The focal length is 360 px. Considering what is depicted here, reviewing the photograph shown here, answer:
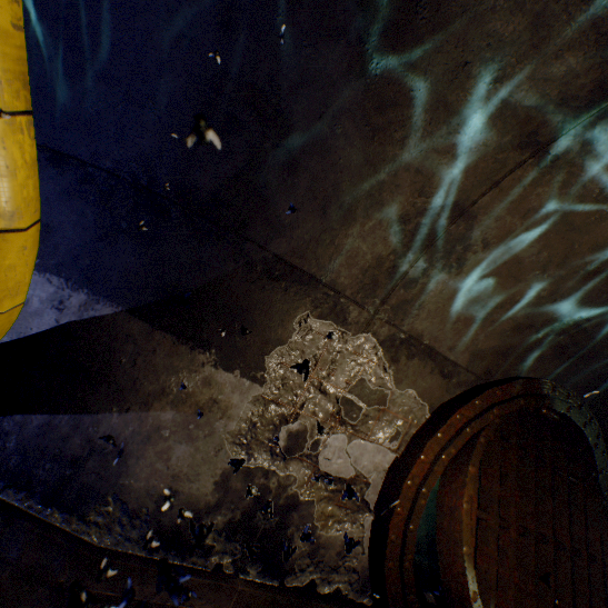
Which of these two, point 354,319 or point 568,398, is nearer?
point 354,319

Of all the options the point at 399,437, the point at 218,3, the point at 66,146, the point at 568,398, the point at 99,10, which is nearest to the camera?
the point at 218,3

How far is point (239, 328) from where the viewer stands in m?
2.74

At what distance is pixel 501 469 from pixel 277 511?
230 centimetres

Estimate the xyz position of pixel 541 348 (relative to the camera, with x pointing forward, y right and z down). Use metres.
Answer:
(3.58, 2.33, 0.45)

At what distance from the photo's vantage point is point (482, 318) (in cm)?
332

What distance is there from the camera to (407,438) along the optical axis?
3.42 m

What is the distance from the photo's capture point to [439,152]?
2.48 m

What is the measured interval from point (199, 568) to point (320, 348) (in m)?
2.05

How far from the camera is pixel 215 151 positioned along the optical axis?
255 centimetres

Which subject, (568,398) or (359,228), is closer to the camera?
(359,228)

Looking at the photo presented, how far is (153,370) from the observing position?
2.61 m

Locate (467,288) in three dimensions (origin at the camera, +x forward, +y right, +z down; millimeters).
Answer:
(3141, 1402, -125)

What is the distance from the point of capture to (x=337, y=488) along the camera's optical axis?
10.5 ft

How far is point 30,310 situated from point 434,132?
3.21 metres

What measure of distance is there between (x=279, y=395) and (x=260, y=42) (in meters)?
2.44

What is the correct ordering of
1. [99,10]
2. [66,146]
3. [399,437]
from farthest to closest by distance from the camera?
[399,437] → [66,146] → [99,10]

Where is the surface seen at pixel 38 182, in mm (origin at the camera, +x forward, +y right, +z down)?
(1713, -1299, -588)

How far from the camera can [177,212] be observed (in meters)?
2.65

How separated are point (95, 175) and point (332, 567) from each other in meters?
3.98

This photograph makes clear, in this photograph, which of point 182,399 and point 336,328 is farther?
point 336,328

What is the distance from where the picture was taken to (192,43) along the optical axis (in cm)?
231

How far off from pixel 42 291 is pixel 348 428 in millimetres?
2773
